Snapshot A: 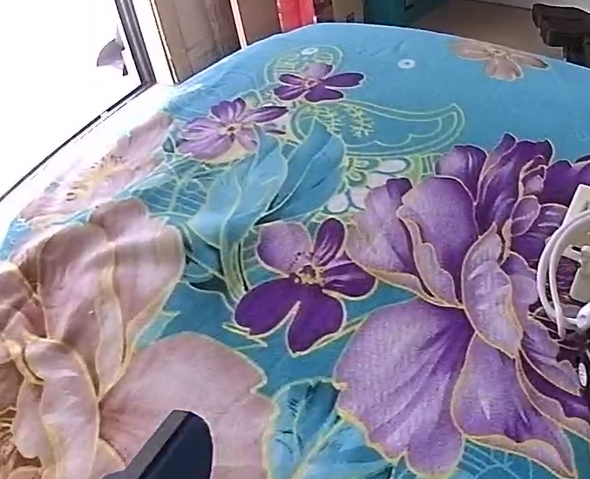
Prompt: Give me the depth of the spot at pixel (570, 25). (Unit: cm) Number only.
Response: 101.3

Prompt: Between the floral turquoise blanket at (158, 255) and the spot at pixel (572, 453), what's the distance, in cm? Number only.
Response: 21.8

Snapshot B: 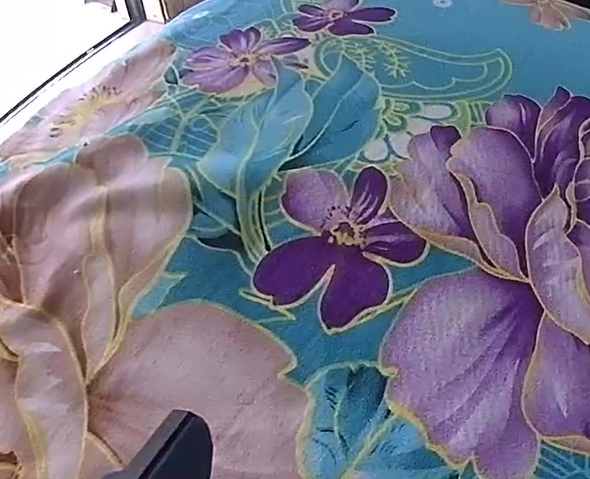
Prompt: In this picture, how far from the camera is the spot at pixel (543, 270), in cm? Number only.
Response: 18.8

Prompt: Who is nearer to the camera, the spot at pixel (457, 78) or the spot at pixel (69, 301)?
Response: spot at pixel (69, 301)

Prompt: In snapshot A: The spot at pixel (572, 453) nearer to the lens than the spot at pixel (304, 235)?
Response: yes

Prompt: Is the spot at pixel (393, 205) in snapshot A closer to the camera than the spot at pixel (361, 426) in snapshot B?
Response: no

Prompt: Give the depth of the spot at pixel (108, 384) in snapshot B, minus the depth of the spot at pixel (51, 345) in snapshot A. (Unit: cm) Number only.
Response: -6.9

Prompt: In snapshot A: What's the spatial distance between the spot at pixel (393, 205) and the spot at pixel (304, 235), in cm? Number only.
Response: 5.0

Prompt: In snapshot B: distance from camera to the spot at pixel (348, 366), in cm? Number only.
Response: 17.9

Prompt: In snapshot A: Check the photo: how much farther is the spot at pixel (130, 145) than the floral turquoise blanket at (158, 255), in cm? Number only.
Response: 9.3

